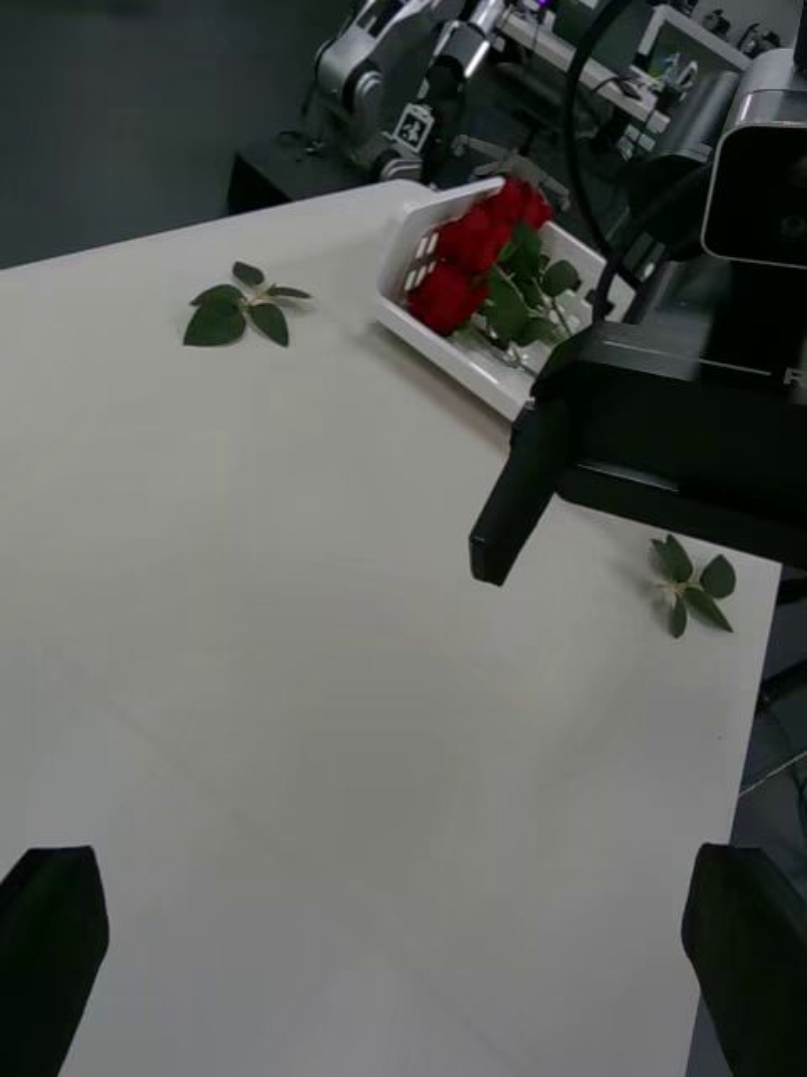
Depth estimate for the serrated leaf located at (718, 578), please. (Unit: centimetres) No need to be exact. Roughly 65 centimetres.
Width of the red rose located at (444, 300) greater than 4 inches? Nope.
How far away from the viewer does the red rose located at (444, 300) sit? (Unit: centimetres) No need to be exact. 69 centimetres or so.
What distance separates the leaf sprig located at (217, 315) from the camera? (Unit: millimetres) The depth is 605 millimetres.
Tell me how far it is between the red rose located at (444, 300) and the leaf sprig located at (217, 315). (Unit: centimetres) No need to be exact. Around 23 centimetres, point to point.
